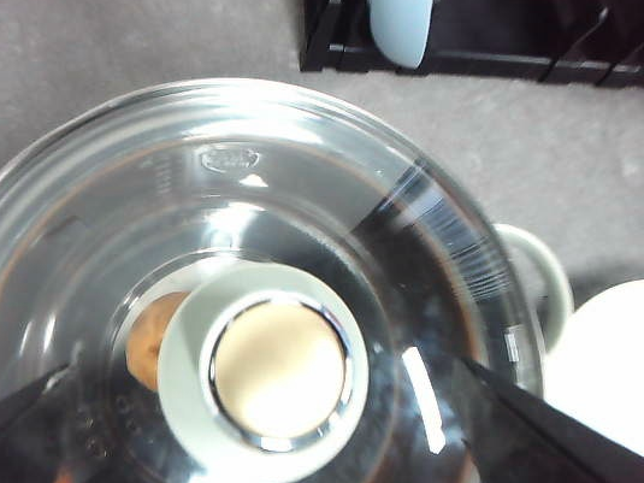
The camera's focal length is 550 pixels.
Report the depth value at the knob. From where the picture was taken, the knob is about 6.2 inches away.
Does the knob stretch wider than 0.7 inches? yes
